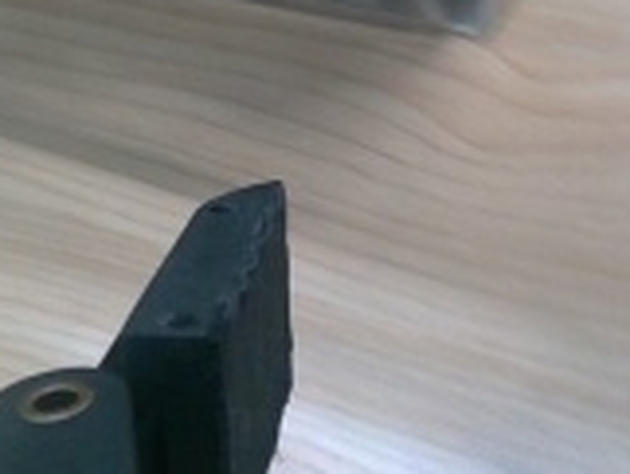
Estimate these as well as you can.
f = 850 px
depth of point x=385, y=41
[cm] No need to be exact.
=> 21 centimeters
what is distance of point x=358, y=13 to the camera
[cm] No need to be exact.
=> 22 centimeters
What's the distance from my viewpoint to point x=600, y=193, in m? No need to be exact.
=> 0.17 meters
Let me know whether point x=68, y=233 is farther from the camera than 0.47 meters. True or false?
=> false
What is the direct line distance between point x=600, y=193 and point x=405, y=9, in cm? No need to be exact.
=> 7 centimeters
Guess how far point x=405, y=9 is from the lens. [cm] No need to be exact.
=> 20 centimeters
